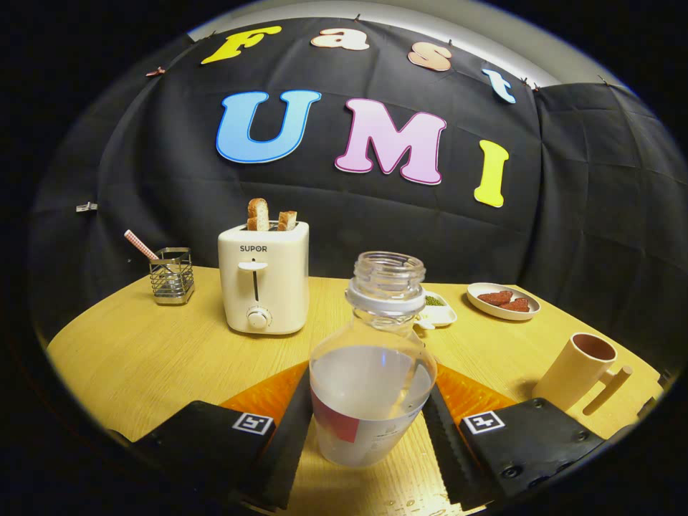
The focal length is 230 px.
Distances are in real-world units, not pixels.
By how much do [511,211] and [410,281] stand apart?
39.21 inches

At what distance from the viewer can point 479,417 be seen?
0.06m

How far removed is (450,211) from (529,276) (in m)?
0.62

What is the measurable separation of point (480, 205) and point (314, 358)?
861 mm

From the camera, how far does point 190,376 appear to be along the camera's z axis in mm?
186

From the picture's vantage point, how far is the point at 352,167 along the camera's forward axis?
0.63 meters

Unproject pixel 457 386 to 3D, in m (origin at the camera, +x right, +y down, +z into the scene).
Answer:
(0.055, 0.074, 0.091)

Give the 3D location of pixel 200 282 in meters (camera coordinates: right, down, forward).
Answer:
(-0.333, 0.060, 0.466)

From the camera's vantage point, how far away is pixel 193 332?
0.27 meters

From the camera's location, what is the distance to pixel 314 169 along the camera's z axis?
2.009ft

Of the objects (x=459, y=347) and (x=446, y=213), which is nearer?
(x=459, y=347)

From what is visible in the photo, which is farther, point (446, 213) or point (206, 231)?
point (446, 213)

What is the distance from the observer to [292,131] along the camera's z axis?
576 mm

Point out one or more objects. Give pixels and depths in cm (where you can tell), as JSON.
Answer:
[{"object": "uncapped bottle", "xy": [373, 373], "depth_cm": 8.5}, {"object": "toaster", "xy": [264, 283], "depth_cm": 27.9}, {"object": "orange coaster", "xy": [269, 394], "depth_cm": 9.2}, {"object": "cup", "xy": [577, 369]}]

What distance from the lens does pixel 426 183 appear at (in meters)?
0.68

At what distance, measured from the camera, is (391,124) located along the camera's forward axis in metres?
0.62

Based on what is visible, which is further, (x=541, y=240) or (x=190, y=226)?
(x=541, y=240)

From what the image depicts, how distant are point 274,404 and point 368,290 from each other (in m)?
0.07
